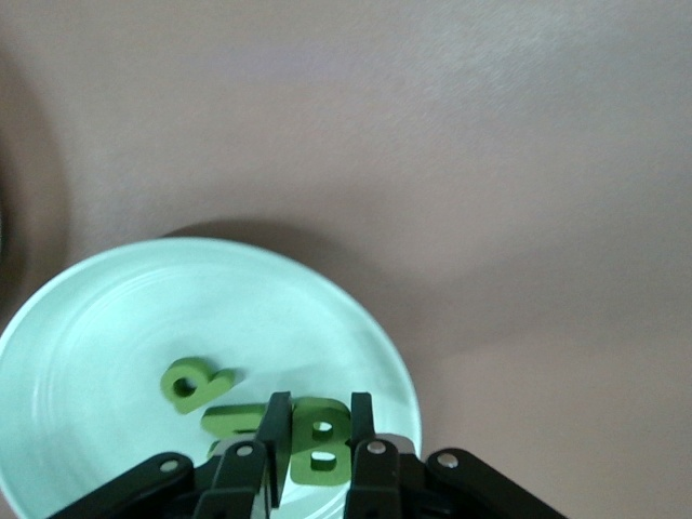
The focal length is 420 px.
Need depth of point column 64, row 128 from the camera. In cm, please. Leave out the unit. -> 18.2
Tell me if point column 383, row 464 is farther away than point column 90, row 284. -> No
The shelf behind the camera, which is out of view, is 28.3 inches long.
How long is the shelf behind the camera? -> 28.3 inches
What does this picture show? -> A black robot gripper is holding a green piece shaped like a B or an 8 over a pale turquoise plate with other green pieces on it.
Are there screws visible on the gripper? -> Yes, several round metal screws can be seen on the gripper.
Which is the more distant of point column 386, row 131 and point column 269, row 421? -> point column 386, row 131
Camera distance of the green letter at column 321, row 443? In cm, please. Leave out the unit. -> 14.1
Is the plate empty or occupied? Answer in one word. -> Occupied
